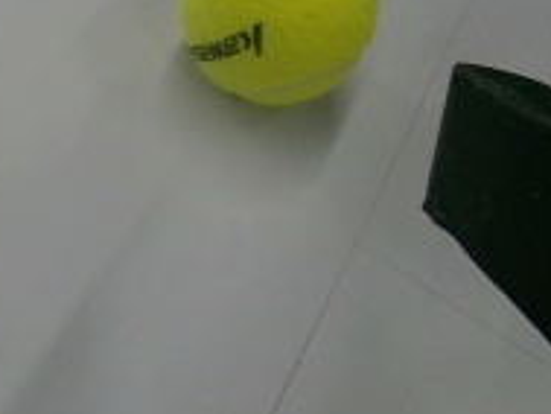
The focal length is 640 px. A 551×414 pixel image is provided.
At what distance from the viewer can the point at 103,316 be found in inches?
7.09

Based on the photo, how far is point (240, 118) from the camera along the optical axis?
231 millimetres

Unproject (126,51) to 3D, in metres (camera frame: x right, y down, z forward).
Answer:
(-0.056, -0.058, 0.229)

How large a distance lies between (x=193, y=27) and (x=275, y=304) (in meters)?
0.092

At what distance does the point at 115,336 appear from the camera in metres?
0.178

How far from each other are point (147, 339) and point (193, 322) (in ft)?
0.050

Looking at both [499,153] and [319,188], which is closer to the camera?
[499,153]

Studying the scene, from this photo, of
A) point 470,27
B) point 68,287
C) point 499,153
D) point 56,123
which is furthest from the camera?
point 470,27

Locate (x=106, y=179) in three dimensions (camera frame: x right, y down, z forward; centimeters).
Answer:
(-5.5, -0.9, 20.1)

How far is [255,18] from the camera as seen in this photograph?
189 mm

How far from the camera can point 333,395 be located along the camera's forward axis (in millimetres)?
194

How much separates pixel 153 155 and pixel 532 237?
0.462ft

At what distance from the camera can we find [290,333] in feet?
0.651

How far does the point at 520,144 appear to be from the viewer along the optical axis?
94mm

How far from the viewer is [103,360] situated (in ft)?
0.572

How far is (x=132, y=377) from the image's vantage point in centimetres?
17.5

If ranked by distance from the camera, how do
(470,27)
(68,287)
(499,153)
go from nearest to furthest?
(499,153) → (68,287) → (470,27)

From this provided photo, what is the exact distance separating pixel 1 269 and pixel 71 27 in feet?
0.328

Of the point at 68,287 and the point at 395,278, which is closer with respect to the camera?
the point at 68,287

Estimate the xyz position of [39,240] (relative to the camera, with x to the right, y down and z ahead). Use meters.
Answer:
(-0.071, 0.011, 0.183)

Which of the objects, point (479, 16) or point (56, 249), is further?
point (479, 16)

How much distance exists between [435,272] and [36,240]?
132mm

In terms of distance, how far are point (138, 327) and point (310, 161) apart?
0.088 metres
